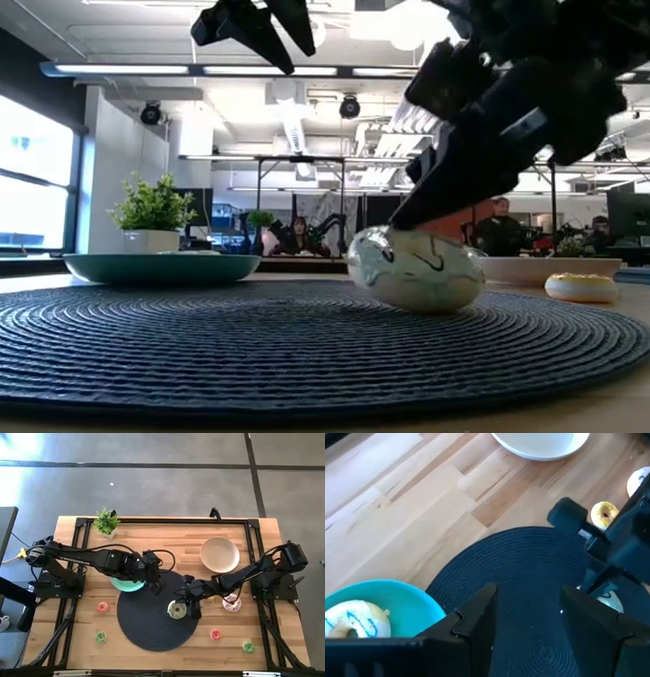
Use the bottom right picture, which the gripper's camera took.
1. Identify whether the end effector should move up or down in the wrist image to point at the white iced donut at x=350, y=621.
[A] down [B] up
A
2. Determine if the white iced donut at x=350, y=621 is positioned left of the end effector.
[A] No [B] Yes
B
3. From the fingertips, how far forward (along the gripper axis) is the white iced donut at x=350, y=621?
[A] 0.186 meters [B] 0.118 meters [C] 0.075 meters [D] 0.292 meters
B
